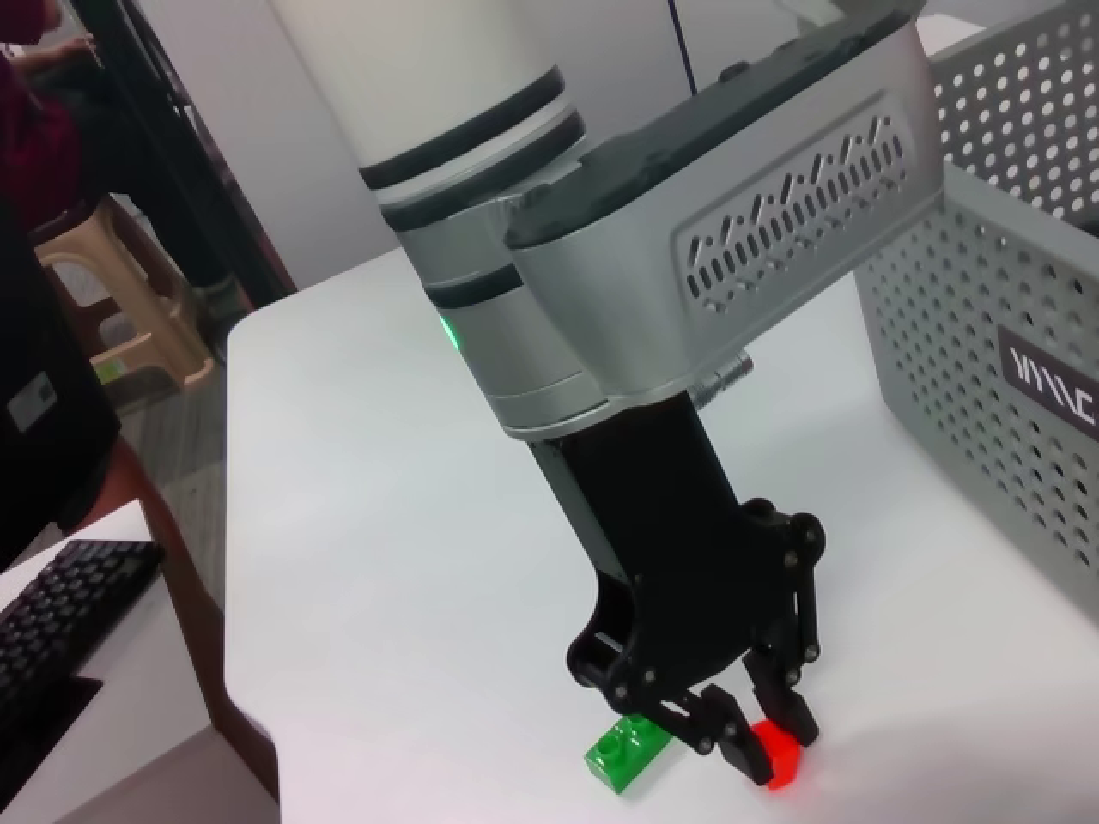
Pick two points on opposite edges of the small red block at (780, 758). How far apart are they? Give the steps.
Physical size ~ 2.1 cm
Edges: (771, 720), (787, 785)
Apparent size = sqrt((787 - 771)**2 + (785 - 720)**2) = 67 px
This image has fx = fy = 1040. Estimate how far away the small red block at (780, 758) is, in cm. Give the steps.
Depth = focal length * physical size / apparent size = 1040 * 2.1 / 67 = 32.6 cm
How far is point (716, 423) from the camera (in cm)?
50.6
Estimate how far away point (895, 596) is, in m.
0.395
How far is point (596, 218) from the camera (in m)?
0.204
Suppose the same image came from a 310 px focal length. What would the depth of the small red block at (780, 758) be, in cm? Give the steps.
Depth = focal length * physical size / apparent size = 310 * 2.1 / 67 = 9.7 cm
